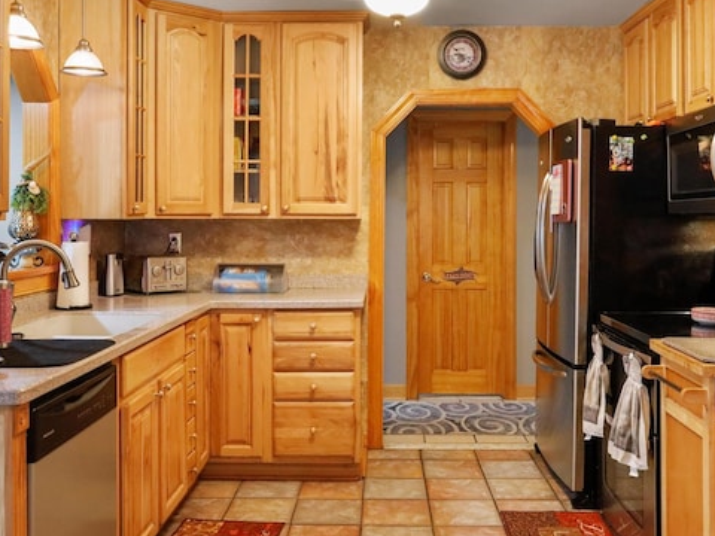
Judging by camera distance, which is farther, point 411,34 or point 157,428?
point 411,34

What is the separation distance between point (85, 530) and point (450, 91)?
317cm

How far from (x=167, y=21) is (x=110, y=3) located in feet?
1.26

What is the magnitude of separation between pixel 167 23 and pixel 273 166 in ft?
3.02

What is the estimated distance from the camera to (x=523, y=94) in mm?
4540

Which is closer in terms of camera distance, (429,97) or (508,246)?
(429,97)

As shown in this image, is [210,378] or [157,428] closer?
[157,428]

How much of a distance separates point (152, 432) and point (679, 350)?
1928 mm

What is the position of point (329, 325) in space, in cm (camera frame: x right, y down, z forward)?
(-14, 29, 397)

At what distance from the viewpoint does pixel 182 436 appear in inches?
135

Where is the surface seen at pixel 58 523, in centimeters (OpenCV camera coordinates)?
(-80, 69, 212)

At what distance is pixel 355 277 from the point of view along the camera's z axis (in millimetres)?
4582

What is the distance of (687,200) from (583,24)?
64.6 inches

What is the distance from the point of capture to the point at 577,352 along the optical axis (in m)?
3.62

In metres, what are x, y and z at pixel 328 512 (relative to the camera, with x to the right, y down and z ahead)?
(-0.13, 1.13, 3.60)

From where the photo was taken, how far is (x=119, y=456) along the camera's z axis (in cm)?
264

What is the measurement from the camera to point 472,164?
5.86 meters

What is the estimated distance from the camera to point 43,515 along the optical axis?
2.03 metres

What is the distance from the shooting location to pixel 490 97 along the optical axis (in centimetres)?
454

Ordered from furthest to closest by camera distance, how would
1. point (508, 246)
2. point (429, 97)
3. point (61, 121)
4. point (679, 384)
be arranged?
point (508, 246) → point (429, 97) → point (61, 121) → point (679, 384)

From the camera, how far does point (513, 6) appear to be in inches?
161

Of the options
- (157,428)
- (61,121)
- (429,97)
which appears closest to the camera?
(157,428)

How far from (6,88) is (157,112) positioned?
1637 millimetres
